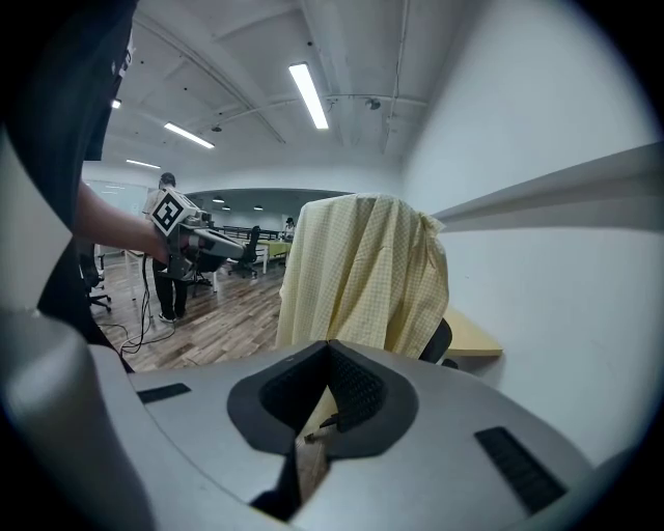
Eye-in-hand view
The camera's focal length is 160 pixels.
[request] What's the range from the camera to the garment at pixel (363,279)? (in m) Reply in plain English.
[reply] Along the camera's viewing axis, the garment at pixel (363,279) is 0.25m out.
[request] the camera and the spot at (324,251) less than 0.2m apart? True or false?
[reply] false
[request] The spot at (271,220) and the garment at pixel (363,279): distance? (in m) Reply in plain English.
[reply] The distance of the spot at (271,220) from the garment at pixel (363,279) is about 5.11m.
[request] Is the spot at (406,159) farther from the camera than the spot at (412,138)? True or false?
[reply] true
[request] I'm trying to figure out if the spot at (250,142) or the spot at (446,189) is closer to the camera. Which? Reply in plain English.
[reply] Comparing how far the spot at (250,142) and the spot at (446,189) are from the camera, the nearer is the spot at (446,189).
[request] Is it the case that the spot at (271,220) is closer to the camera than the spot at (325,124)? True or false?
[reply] false
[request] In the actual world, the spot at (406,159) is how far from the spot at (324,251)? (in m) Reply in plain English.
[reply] A string stretched from the spot at (406,159) to the spot at (324,251) would measure 3.41m.
